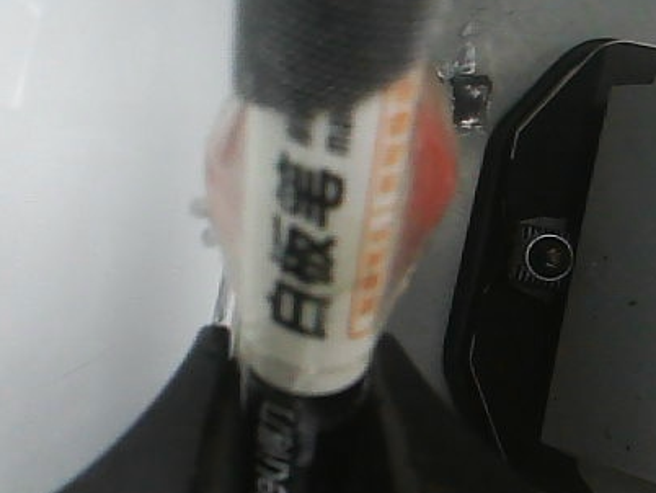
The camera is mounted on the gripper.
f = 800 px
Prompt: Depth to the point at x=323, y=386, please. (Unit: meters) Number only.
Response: 0.099

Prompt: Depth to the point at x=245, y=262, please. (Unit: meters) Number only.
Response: 0.094

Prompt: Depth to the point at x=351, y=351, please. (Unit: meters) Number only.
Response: 0.097

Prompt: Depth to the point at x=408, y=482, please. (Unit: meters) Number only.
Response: 0.084

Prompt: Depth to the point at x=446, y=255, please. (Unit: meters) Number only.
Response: 1.044

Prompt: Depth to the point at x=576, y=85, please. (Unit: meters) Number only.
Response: 0.909

